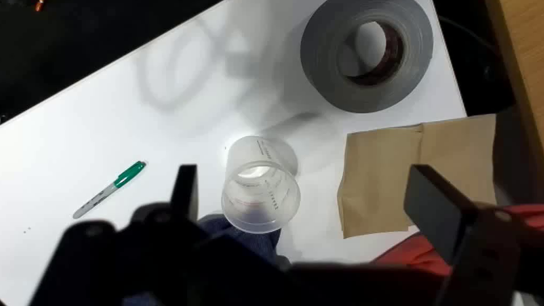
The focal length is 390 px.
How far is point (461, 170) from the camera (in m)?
0.604
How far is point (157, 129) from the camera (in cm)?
53.4
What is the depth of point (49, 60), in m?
1.283
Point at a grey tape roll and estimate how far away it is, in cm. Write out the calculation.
Position in the image: (323, 58)
Endpoints: (323, 3), (411, 91)
Span in pixels = √((411 − 323)² + (91 − 3)²) = 124 px
Physical span ≈ 16.7 cm
Depth = focal length × physical span / span in pixels = 390 × 16.7 / 124 = 52.5 cm
